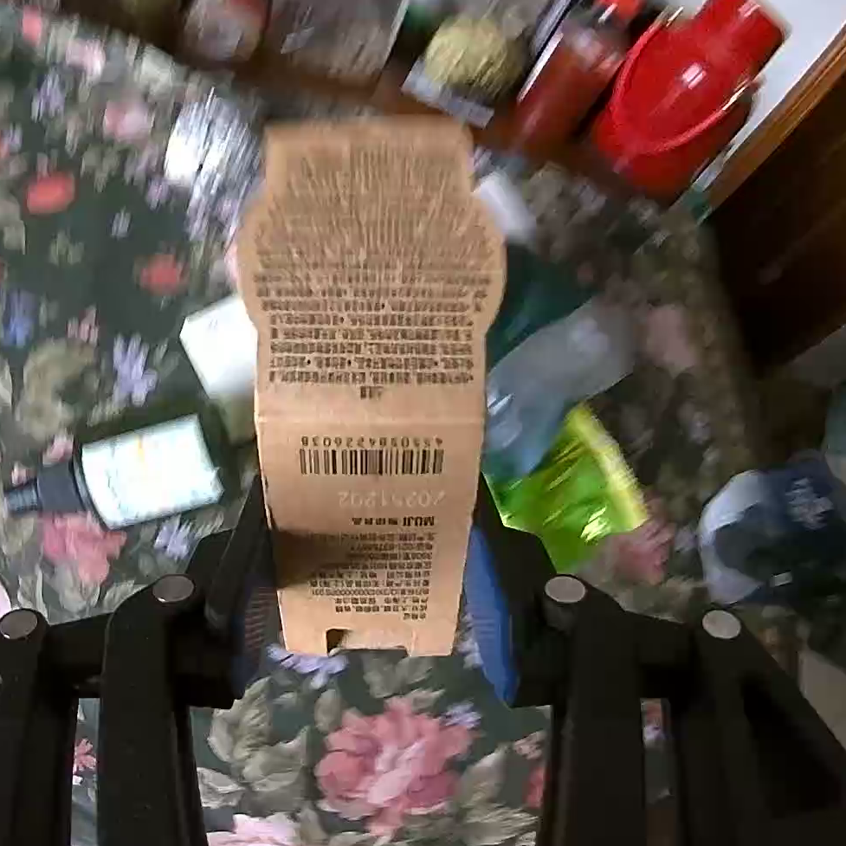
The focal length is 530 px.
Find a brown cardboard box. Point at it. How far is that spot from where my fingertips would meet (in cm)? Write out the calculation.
Where the fingertips would meet: at (370, 495), depth ≈ 13.1 cm
Brown cardboard box: at (367, 260), depth ≈ 9.5 cm
Forward = object depth - fingertip depth = 9.5 - 13.1 = -3.6 cm
Right of the fingertips ≈ 0.0 cm
Down from the fingertips ≈ -5.2 cm
Distance = √(forward² + right² + down²) = √((-3.6)² + 0.0² + (-5.2)²) = 6.3 cm
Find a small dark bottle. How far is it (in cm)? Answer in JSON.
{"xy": [164, 468], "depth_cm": 15.1}
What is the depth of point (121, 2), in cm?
25.1
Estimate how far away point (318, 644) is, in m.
0.112
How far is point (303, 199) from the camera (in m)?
0.097
